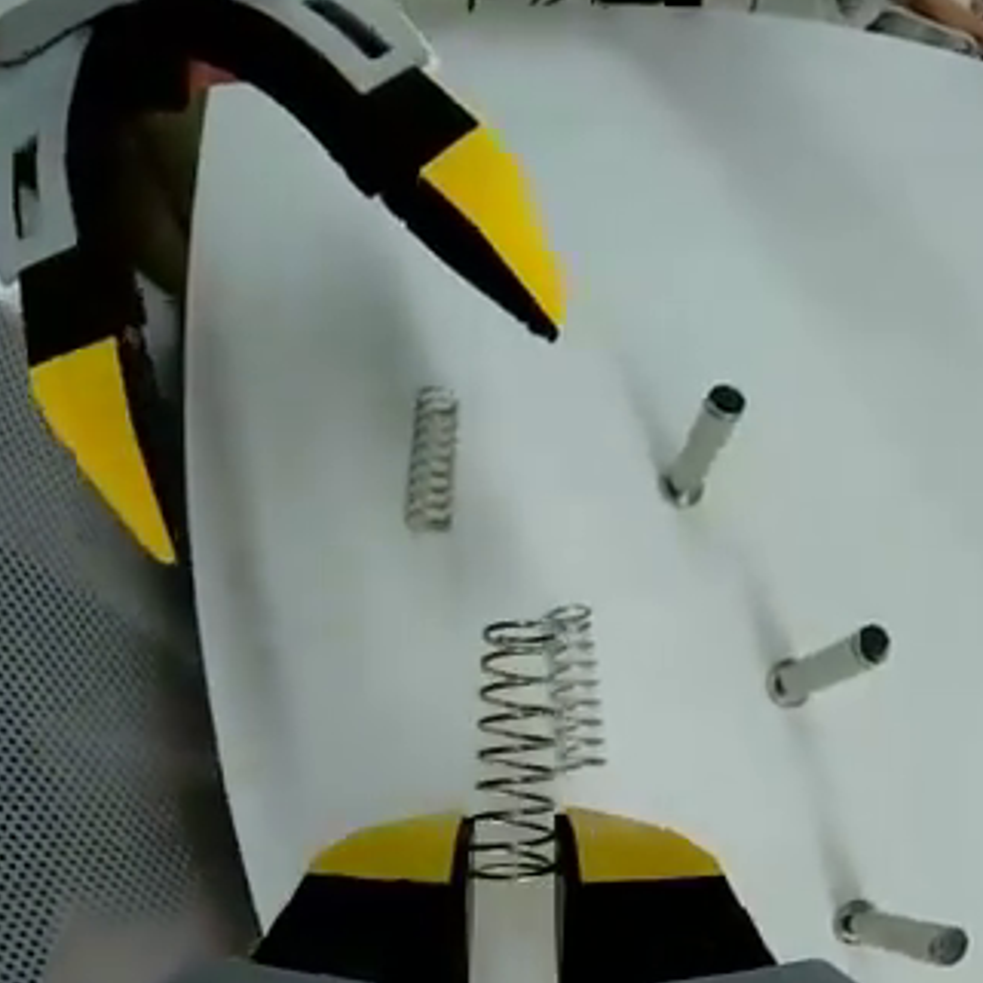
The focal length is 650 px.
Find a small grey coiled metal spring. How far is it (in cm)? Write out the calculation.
Pixel: (540, 727)
Opposite edges: (488, 740), (601, 748)
Span in pixels = √((601 − 488)² + (748 − 740)²) = 113 px
True span ≈ 3.6 cm
Depth = focal length × true span ÷ span in pixels = 650 × 3.6 ÷ 113 = 20.7 cm
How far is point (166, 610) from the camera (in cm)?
22.8
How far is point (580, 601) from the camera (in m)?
0.214
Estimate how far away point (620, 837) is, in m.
0.097
